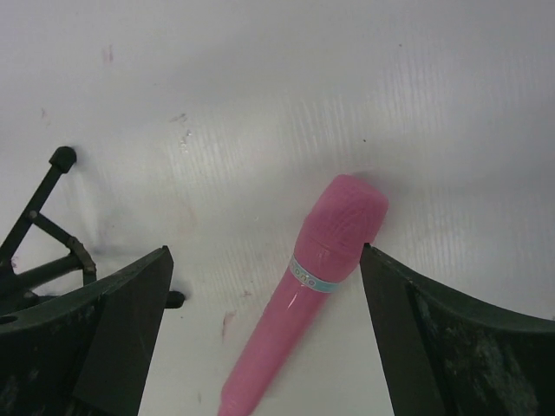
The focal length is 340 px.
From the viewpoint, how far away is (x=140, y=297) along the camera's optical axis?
11.5cm

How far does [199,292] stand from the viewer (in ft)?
0.93

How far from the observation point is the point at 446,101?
0.686ft

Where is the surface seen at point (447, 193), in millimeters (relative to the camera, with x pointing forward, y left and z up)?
(219, -108, 11)

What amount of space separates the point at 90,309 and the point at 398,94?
204mm

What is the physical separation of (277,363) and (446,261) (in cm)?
13.6

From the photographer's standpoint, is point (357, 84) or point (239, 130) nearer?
point (357, 84)

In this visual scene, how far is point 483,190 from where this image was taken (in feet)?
0.70

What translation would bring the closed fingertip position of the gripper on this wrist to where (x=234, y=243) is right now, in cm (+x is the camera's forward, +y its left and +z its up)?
(11.7, 2.9, -0.7)

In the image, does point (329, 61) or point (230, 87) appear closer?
point (329, 61)

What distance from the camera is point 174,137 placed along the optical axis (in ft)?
0.86

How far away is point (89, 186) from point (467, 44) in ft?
0.98

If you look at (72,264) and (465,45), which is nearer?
(465,45)

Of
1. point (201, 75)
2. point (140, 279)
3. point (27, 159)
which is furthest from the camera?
point (27, 159)

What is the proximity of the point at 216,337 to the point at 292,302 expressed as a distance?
0.331 ft

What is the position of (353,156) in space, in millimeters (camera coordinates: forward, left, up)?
(230, -50, 36)

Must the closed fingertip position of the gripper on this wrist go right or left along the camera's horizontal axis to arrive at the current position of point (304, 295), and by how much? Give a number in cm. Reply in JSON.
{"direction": "right", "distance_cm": 2.2}

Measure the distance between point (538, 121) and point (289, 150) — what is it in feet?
0.50

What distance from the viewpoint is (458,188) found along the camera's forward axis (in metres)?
0.22

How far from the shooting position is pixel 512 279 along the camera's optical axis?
0.22 m

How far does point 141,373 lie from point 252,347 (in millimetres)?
141

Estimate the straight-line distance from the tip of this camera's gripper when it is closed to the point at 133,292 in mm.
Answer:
58

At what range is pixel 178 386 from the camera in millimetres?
309

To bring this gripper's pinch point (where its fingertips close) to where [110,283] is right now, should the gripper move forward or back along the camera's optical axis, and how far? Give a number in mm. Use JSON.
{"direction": "back", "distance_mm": 46}

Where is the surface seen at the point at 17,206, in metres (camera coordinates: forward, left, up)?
(0.316, 0.247, 0.003)

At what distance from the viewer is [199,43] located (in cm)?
24.2

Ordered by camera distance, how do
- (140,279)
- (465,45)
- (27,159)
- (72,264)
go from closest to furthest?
(140,279)
(465,45)
(72,264)
(27,159)
